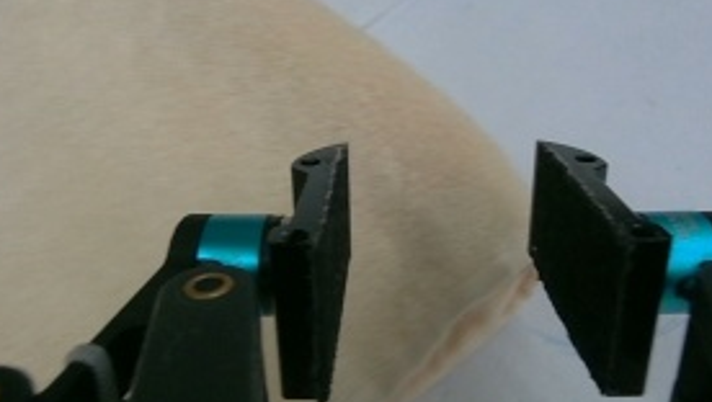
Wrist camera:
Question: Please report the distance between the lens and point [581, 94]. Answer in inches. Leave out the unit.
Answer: 6.9

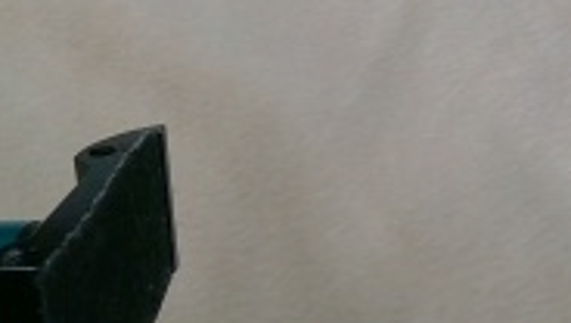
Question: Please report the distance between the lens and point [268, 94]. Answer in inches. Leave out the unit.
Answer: 8.4

